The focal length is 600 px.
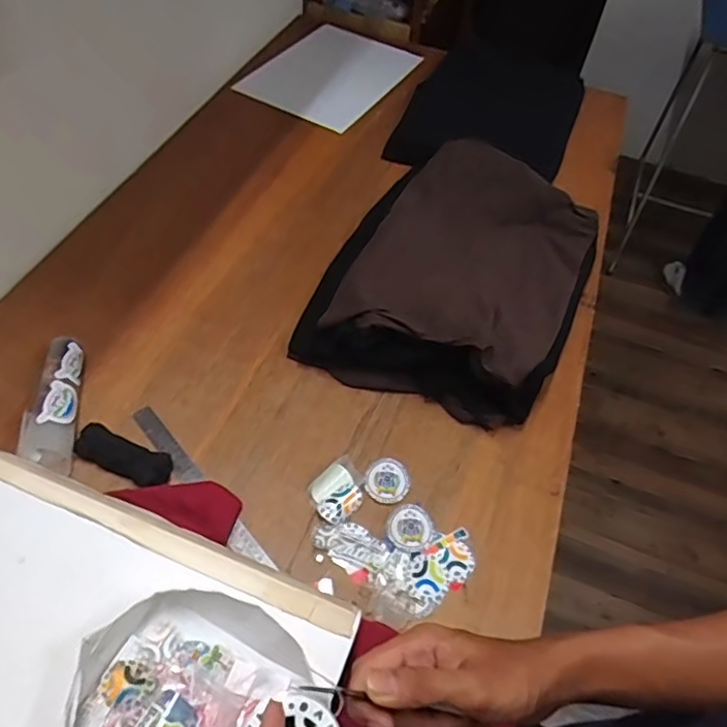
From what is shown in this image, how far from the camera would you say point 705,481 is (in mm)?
1777

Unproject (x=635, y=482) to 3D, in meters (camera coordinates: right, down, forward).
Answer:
(0.790, 0.346, 1.742)

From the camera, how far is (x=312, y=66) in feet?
4.831

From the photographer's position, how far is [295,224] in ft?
3.575

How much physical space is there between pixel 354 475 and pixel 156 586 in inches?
12.82

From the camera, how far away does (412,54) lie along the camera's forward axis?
1.451m

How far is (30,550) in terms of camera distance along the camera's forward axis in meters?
0.548

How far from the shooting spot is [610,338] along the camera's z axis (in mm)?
2076

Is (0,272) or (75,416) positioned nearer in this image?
(75,416)

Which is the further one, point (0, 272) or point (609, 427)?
point (609, 427)

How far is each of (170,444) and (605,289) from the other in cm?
187.8

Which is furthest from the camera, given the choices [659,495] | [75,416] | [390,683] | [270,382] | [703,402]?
[703,402]

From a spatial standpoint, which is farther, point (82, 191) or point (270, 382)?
point (82, 191)

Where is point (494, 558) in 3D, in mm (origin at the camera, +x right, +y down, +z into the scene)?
(168, 250, 770)

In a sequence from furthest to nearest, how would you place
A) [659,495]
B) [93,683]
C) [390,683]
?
[659,495] → [93,683] → [390,683]

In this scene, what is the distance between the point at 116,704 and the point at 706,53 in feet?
8.209

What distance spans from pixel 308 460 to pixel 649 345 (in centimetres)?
168.1

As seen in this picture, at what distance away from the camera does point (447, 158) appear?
105.6 centimetres

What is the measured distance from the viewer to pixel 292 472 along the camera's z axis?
31.69 inches

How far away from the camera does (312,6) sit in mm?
1592

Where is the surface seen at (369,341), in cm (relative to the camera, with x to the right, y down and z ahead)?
(0.8, -3.2, 86.6)

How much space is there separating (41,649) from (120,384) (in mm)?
435

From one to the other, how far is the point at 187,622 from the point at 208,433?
1.101 feet
